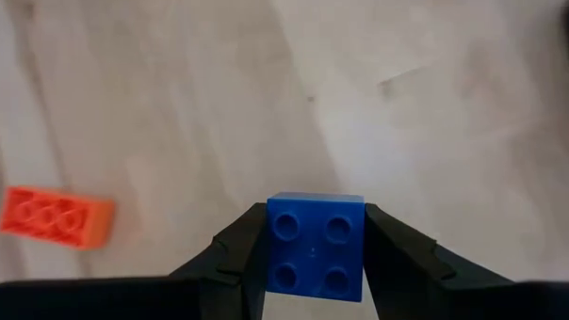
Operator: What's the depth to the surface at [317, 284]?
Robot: 9.6 cm
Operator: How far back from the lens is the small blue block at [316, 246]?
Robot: 9.6 cm
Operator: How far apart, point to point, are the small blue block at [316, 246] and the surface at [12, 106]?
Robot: 27.2 cm
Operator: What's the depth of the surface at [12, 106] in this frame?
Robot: 24.0 cm
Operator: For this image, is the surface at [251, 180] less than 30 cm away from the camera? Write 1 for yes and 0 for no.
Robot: 1
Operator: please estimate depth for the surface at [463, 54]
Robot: 20.2 cm
